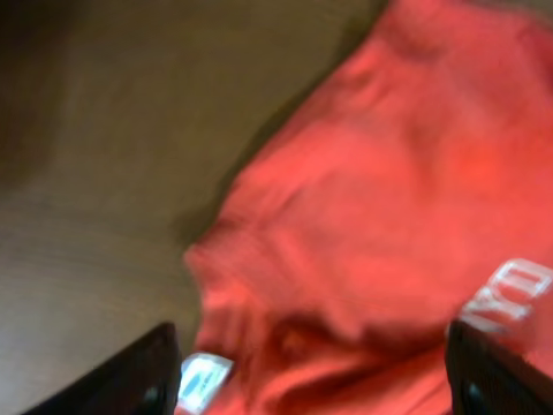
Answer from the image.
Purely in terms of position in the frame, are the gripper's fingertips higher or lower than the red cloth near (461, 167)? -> In the frame, the gripper's fingertips appear lower than the red cloth near (461, 167).
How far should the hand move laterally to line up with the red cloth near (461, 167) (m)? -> About 0.096 m to the right, I think.
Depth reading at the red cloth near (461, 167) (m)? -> About 0.247 m.
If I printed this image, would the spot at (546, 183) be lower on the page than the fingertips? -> No.
